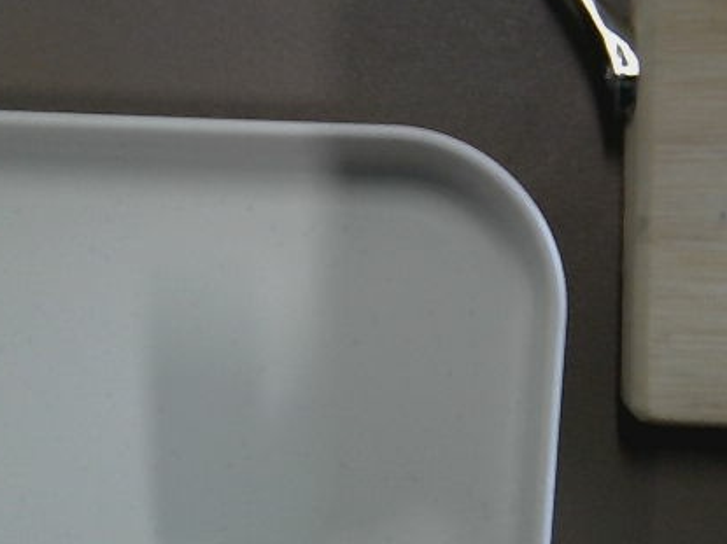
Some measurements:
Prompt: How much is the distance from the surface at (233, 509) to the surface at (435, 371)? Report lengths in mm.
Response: 52 mm

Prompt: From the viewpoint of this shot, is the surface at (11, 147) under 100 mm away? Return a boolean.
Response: False

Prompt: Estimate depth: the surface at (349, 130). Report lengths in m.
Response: 0.166 m

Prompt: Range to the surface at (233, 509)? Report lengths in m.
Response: 0.173 m

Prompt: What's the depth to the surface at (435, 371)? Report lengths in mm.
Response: 166 mm

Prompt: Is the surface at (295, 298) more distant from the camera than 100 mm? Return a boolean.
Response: True

